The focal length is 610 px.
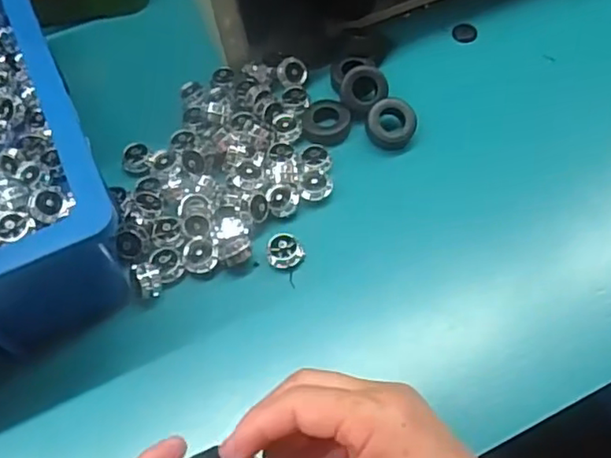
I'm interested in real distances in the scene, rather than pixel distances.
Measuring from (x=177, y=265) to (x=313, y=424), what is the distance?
0.191m

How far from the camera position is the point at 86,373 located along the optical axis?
0.416 meters

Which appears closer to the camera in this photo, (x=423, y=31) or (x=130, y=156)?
(x=130, y=156)

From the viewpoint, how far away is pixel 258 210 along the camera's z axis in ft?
1.416

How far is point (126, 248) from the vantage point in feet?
1.400

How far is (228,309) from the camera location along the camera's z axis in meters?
0.426

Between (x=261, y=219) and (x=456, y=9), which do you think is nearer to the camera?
(x=261, y=219)

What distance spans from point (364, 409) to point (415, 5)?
0.432 meters

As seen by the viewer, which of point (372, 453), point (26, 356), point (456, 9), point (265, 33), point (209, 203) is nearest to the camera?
point (372, 453)

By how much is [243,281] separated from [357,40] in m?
0.259

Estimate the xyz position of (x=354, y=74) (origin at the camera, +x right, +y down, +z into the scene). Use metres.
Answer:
(0.040, -0.127, 0.496)

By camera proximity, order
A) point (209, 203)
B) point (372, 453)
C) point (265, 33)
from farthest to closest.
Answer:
point (265, 33)
point (209, 203)
point (372, 453)

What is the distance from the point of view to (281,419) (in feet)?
0.894

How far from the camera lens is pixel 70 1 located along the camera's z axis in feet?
1.878

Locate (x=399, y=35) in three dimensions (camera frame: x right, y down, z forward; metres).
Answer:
(0.087, -0.180, 0.562)

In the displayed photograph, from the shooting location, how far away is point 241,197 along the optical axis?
433 mm

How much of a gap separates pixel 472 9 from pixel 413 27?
2.71 inches

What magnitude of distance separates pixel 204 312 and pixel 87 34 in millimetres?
329

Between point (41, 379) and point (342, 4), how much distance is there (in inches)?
15.41

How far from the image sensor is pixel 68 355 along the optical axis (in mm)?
408

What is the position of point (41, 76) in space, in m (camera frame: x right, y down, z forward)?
(-0.170, -0.098, 0.390)

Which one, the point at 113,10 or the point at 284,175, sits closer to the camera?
the point at 284,175

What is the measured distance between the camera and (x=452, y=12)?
1.909 feet
